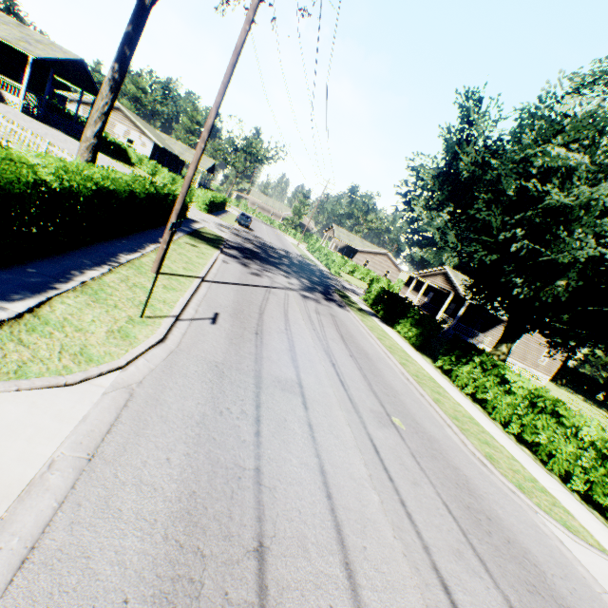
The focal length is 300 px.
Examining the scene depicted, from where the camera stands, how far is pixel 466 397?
13.4m

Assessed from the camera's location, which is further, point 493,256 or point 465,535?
point 493,256

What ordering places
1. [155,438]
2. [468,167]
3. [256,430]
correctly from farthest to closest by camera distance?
[468,167], [256,430], [155,438]

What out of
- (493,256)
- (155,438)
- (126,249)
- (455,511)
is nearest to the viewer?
(155,438)

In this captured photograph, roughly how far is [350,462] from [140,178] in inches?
584

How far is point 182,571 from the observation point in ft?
9.61

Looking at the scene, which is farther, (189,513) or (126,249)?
(126,249)

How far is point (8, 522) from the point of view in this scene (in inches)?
104

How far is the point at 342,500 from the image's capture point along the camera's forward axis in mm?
4707

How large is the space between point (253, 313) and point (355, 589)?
26.5 feet

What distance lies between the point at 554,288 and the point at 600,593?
8.23 metres

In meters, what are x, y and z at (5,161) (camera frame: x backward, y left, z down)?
(-5.59, 5.49, -2.61)

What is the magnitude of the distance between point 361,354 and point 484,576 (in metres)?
7.92

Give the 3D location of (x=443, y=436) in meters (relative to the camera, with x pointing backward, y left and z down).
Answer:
(-8.72, -3.99, 3.80)

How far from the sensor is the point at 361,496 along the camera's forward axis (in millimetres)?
4973

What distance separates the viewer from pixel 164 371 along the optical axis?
552 centimetres

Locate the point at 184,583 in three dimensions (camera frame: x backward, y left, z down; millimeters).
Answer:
(-2848, 1117, 2621)

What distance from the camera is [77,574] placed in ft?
8.39

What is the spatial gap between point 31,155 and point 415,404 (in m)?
12.3

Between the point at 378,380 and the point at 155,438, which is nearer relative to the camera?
the point at 155,438

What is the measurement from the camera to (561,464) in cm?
991

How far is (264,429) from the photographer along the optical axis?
5.35 meters

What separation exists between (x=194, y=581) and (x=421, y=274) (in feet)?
129
